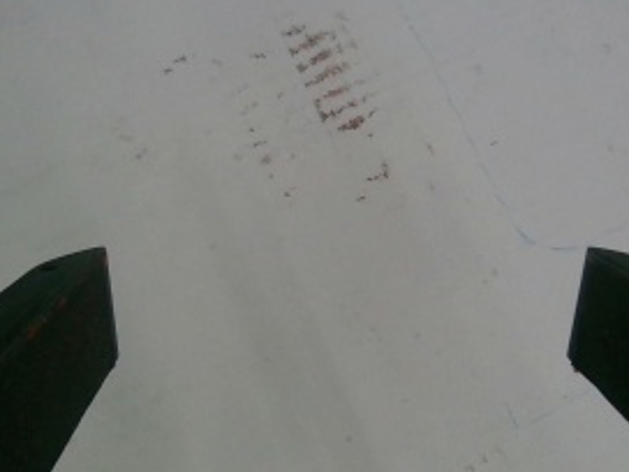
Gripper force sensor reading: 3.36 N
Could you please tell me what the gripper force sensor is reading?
The gripper force sensor is reading 3.36 N.
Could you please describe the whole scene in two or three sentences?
Two dark gripper fingers reach in from the left and right edges over a pale, whitish-grey surface. The surface has reddish-brown marks near the top, a thin blue line on the right and some faint smudges. No separate object is lying between the fingers.
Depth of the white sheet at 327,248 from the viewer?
10.9 inches
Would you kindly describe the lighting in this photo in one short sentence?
The lighting is soft and rather dim, with no harsh shadows.
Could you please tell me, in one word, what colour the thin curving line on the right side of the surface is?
Blue
